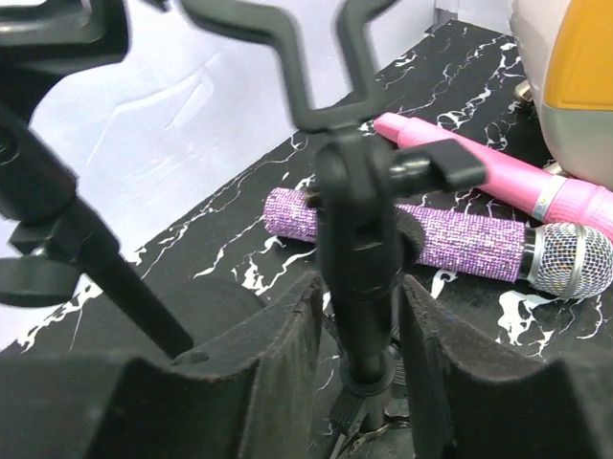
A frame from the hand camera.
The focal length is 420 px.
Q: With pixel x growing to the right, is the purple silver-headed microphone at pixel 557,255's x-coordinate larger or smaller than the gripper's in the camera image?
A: larger
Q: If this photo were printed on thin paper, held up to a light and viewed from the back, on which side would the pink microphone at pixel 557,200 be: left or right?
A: left
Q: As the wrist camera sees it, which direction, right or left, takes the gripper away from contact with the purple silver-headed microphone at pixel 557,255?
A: left
